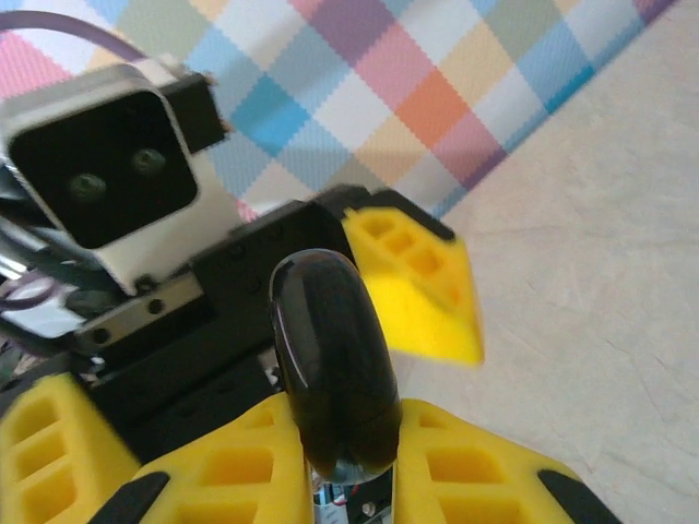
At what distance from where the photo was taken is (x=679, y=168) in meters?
0.43

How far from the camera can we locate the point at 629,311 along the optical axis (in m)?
0.38

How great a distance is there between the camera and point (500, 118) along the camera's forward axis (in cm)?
68.0

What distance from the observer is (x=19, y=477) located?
0.10 meters

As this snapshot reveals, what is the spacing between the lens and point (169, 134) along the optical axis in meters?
0.12

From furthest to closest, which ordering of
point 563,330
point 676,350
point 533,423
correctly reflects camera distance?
point 563,330
point 533,423
point 676,350

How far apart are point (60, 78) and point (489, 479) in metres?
0.69

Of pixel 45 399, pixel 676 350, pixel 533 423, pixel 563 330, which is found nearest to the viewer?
pixel 45 399

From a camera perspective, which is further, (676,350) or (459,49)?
(459,49)

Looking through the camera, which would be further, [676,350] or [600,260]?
[600,260]

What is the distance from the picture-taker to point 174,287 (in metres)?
0.15

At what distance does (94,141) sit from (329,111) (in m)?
0.56

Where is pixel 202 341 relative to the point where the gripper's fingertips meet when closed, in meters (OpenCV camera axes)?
(-0.053, -0.007, 0.063)

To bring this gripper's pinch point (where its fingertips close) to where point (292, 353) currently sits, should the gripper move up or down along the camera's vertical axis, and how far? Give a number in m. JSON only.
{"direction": "up", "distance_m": 0.019}

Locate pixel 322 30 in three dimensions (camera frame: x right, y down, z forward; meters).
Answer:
(-0.029, -0.316, 0.578)

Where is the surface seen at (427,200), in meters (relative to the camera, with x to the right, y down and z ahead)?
(0.142, -0.108, 0.733)

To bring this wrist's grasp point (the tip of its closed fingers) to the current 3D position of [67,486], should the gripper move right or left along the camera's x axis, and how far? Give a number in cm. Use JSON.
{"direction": "left", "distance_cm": 6.3}

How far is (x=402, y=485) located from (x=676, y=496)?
1.124 ft

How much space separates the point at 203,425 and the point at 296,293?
0.11m

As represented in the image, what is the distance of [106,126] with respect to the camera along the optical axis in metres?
0.11

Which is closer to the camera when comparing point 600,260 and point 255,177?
point 600,260

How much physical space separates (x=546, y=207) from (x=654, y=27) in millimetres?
302

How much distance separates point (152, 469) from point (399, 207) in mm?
117

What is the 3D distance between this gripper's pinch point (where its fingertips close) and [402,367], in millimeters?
484

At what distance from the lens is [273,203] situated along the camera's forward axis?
0.69 meters

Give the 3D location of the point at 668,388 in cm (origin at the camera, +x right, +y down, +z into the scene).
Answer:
(25.1, 9.7, 32.9)

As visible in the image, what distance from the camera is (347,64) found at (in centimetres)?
60.5
